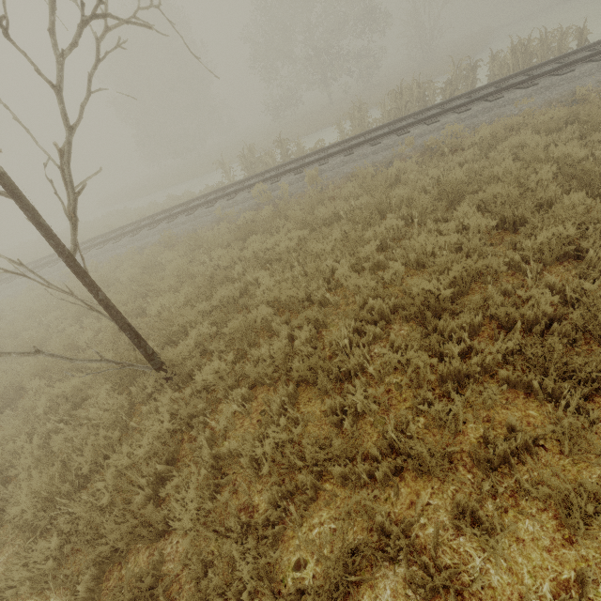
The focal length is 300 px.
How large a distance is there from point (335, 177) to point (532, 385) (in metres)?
8.87

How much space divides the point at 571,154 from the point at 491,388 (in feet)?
17.8

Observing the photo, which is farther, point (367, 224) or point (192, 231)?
point (192, 231)

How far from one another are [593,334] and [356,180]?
299 inches

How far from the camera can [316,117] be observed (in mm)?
28547

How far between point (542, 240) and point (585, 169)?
2179 mm

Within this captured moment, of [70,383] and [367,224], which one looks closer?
[70,383]

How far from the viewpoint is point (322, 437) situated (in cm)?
326

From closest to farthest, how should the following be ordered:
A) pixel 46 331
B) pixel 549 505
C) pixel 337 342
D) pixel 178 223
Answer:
pixel 549 505 → pixel 337 342 → pixel 46 331 → pixel 178 223

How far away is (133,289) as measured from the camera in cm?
872

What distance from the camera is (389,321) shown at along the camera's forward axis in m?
4.67

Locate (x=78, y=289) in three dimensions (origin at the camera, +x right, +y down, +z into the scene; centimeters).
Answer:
(-798, -39, 1080)

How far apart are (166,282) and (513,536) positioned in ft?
26.3

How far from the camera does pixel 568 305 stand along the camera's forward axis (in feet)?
11.9

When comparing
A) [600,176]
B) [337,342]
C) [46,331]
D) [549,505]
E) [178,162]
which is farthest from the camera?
[178,162]

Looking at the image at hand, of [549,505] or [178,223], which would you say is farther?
[178,223]

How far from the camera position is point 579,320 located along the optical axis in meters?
3.19

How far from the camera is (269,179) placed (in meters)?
12.2

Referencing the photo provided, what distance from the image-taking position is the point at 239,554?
2613 mm

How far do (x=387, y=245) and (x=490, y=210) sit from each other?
6.27ft

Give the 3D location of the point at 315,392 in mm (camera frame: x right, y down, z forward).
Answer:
(201, 1279, 4156)

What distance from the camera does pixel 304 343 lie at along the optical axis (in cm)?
465

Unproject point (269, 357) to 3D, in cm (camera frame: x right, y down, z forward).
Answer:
(-45, 83, 439)
